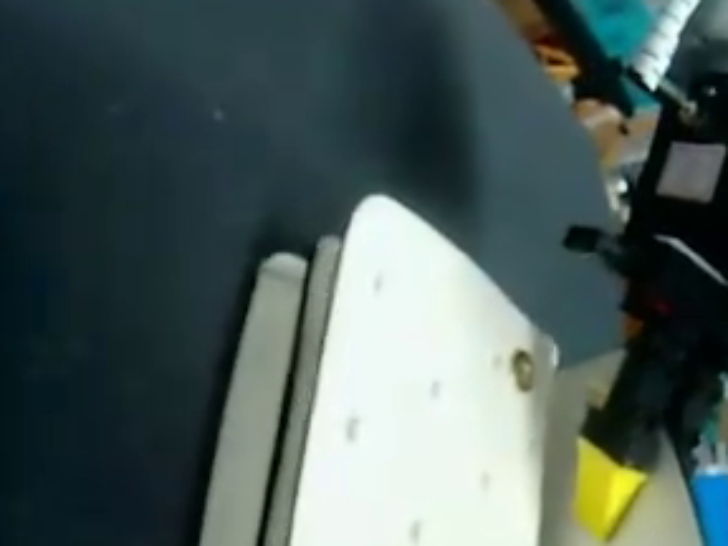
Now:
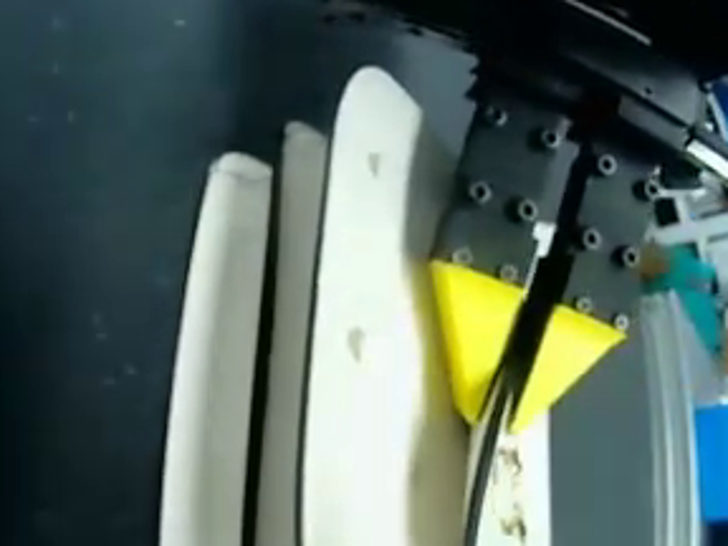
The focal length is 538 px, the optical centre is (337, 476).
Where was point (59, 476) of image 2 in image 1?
[94, 503]
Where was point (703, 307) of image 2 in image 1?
hidden
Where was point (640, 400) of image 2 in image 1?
hidden
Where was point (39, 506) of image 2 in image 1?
[77, 524]
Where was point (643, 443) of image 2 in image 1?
hidden
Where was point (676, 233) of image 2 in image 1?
hidden
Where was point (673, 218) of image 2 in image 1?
hidden
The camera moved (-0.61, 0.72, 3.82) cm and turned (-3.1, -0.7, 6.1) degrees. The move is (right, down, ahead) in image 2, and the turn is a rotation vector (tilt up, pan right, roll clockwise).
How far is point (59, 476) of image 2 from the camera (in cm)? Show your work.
Match in image 1: (94, 503)
Lens distortion: too large to triangulate
Depth ~ 10.9 cm
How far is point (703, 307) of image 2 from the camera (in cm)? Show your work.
Match in image 1: hidden, so can't triangulate
Depth ~ 172.2 cm
